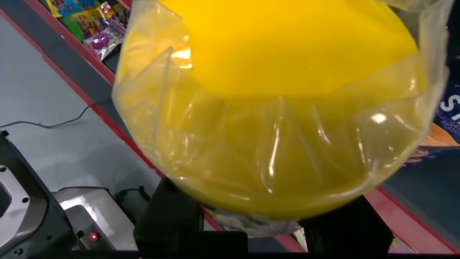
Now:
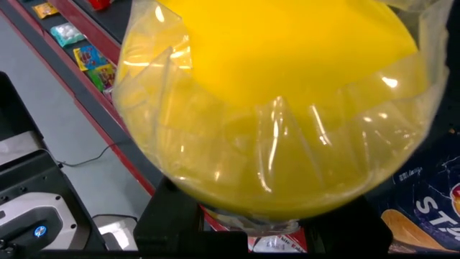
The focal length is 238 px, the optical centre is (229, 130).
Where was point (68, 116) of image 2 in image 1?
[37, 74]
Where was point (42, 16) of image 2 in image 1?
out of view
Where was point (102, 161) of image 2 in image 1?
[82, 122]
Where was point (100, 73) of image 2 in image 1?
[78, 20]
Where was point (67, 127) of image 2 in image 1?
[37, 86]
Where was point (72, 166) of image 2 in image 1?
[47, 128]
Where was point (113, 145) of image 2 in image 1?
[94, 105]
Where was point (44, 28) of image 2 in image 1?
out of view
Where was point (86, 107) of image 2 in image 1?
[59, 64]
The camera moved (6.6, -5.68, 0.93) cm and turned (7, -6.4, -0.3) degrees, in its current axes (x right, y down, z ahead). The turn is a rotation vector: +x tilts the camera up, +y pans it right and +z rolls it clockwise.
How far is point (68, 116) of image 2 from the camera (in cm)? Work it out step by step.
Same point in image 1: (37, 74)
Lens distortion: small
With the camera's turn undone = (37, 74) rotated by (-7, 6.4, 0.3) degrees = (81, 106)
Shift in x = 81 - 68 = 13 px
Pixels from centre = 81 - 229 = -148 px
Depth = (focal length * move right - pixels from centre * move ahead) / shift = (238 * 6.6 - (-148) * 0.93) / 13 = (1570.8 - (-137.64)) / 13 = 1708.44 / 13 = 131.4 cm
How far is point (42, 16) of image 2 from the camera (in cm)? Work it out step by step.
Same point in image 1: out of view, so can't triangulate
Depth ≈ 102.9 cm
